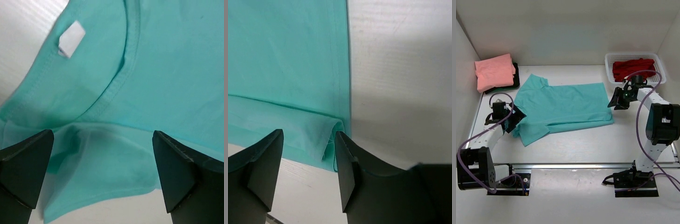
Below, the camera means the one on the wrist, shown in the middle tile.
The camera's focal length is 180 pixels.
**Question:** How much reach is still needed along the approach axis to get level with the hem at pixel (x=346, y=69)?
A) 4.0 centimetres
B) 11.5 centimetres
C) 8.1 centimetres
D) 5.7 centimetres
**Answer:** D

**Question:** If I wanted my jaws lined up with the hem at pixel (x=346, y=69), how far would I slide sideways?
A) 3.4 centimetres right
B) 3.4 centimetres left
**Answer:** A

